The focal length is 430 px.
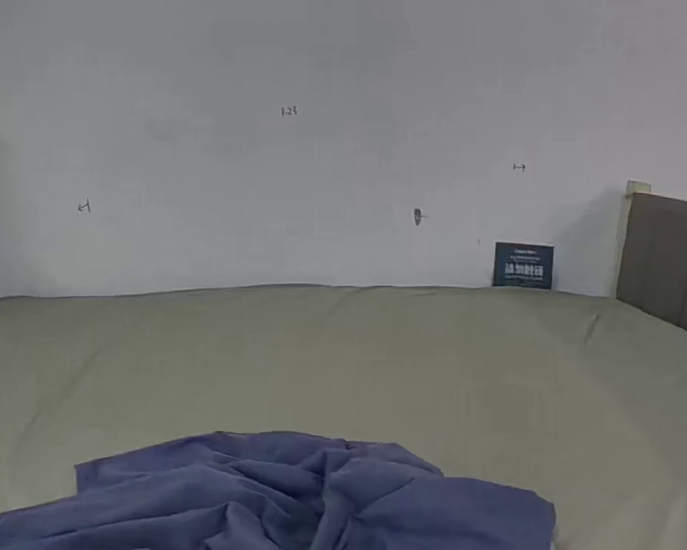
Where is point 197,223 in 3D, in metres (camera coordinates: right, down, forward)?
(-0.403, -0.155, 1.169)

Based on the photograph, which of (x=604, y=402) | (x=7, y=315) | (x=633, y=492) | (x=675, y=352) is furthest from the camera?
(x=7, y=315)

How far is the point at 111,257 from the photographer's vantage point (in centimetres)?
119.9

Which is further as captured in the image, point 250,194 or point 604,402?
point 250,194

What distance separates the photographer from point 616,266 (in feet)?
3.64

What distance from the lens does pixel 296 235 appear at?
1.17m

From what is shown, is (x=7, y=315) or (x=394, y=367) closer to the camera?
(x=394, y=367)

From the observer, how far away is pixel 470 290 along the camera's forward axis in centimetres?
106.5

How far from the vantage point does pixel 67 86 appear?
1.08 m

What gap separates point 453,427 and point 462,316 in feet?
1.37

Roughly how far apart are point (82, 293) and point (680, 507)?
4.963 ft

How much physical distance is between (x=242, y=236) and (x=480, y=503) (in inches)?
39.59

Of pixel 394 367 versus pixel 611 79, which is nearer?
pixel 394 367

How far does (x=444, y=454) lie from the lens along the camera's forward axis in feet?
1.36

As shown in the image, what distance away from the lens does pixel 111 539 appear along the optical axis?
26.8cm

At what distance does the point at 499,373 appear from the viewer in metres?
0.59

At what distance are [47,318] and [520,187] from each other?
50.57 inches

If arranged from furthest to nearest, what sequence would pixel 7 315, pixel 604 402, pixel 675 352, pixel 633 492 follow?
pixel 7 315 → pixel 675 352 → pixel 604 402 → pixel 633 492

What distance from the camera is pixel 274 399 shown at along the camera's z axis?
53.9 centimetres

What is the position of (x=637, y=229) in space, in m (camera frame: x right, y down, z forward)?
(0.758, -0.162, 0.964)

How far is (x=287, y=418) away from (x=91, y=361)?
421 millimetres

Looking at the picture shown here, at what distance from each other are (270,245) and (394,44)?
2.066 ft

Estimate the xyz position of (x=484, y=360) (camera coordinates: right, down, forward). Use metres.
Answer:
(0.222, 0.129, 0.640)
